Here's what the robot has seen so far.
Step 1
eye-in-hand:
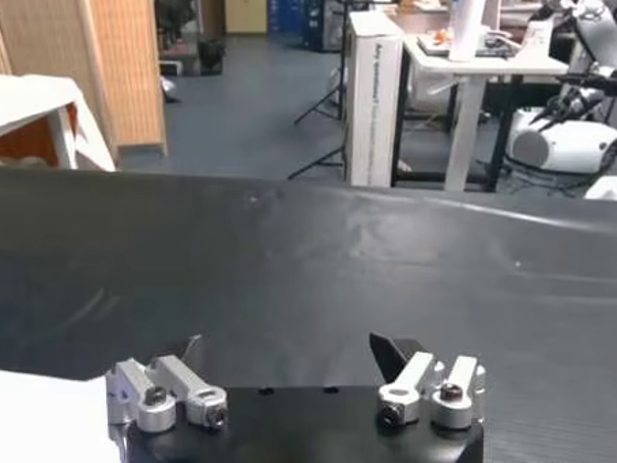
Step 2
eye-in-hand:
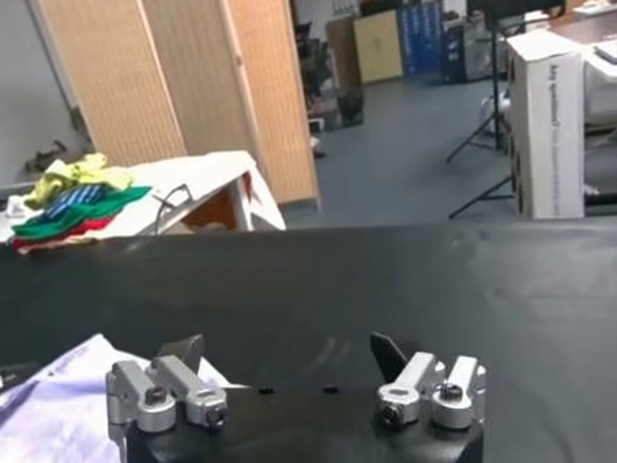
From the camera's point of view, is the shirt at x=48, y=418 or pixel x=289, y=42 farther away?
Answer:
pixel x=289, y=42
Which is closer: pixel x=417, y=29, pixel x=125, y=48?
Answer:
pixel x=125, y=48
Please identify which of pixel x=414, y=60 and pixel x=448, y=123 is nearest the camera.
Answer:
pixel x=448, y=123
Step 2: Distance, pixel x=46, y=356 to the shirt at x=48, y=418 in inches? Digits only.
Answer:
8.2
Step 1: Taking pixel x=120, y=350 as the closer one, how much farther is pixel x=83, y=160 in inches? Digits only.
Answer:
37.3
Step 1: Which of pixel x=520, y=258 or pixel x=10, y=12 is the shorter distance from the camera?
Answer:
pixel x=520, y=258
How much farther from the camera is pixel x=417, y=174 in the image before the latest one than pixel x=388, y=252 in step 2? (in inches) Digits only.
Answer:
73.0
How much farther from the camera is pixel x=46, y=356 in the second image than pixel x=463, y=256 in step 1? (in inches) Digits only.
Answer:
3.0
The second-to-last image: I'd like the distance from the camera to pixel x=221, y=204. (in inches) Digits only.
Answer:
20.6
